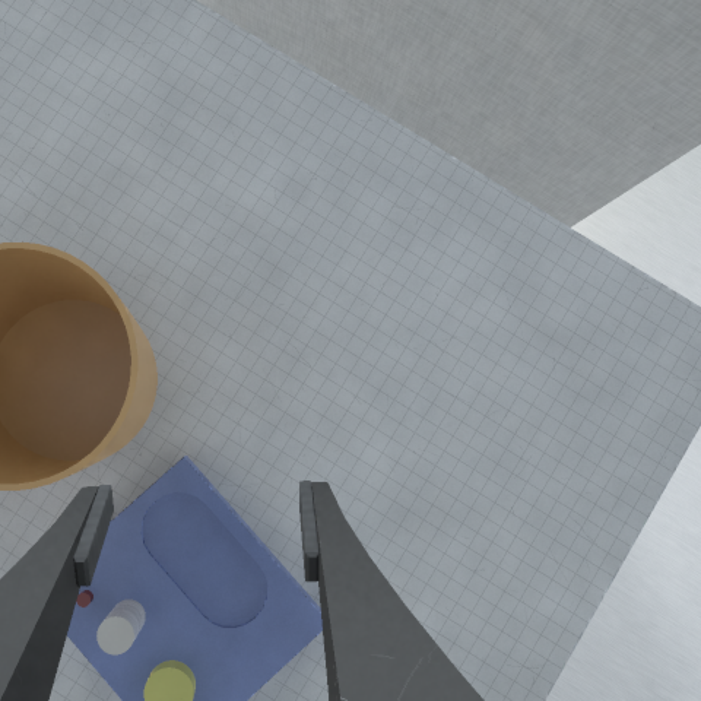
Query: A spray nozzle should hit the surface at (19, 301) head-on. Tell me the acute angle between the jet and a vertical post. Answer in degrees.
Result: 87 deg
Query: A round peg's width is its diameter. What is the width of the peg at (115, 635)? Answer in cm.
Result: 1.6 cm
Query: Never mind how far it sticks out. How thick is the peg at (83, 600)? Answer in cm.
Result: 0.6 cm
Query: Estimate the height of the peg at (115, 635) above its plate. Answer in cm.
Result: 3.5 cm
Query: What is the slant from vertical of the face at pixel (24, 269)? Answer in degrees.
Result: 3 deg
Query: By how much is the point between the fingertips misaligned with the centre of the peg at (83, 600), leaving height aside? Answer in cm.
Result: 10.0 cm
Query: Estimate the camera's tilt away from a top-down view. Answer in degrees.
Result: 8 deg
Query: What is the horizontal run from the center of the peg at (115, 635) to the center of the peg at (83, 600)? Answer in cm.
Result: 2.2 cm
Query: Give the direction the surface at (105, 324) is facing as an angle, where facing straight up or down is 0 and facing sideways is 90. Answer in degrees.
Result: 0 deg
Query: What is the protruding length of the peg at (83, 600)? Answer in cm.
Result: 0.7 cm
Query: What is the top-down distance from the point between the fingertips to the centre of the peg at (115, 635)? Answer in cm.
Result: 9.4 cm
